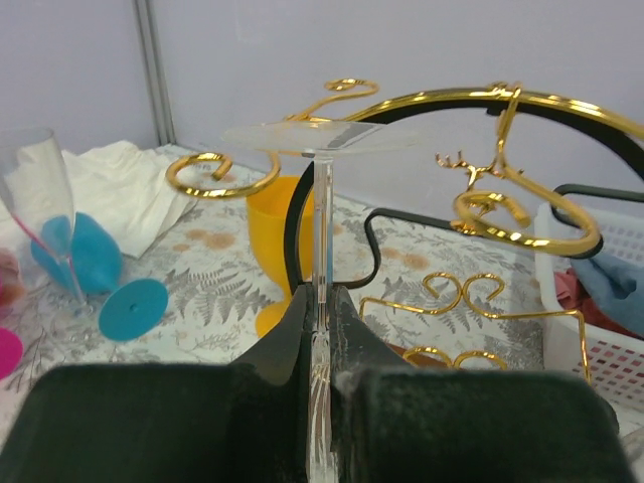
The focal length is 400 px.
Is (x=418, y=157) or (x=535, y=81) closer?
(x=535, y=81)

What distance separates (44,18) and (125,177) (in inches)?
12.05

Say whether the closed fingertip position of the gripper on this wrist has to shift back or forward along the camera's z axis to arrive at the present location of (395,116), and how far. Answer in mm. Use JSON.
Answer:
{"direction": "forward", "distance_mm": 85}

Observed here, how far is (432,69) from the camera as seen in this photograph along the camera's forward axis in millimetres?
578

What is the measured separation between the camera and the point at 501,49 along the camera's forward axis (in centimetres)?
52.3

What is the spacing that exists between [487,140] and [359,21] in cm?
26.5

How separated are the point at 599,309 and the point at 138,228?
567mm

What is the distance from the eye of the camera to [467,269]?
0.568 meters

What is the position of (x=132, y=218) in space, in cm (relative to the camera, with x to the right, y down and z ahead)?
(-28.3, -4.0, 57.3)

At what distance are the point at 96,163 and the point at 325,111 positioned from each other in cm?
40.2

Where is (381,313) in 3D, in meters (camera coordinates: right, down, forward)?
(0.068, 0.082, 0.479)

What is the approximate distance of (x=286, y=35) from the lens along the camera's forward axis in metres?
0.666

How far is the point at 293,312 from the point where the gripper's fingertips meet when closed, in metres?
0.034

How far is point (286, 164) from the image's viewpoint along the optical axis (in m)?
0.803

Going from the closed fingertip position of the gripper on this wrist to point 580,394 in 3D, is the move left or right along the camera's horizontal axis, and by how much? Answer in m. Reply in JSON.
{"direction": "right", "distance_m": 0.022}

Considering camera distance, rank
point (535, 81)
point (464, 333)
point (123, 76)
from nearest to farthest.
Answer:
point (464, 333), point (535, 81), point (123, 76)

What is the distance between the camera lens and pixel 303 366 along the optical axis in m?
0.077

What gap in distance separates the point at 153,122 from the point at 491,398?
100.1 centimetres

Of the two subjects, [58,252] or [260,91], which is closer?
[58,252]

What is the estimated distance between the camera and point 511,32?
0.508 m

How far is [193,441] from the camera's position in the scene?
3.0 cm

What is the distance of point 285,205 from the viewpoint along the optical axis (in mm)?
403

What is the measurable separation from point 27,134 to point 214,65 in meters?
0.502

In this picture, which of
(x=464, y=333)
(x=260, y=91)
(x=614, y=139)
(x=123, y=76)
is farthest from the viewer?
(x=123, y=76)

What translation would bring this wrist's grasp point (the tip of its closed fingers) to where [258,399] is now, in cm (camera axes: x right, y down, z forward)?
(-0.6, -0.4, -11.3)

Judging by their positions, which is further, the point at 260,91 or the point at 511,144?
the point at 260,91

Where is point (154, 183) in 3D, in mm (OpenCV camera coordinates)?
(-271, -99, 621)
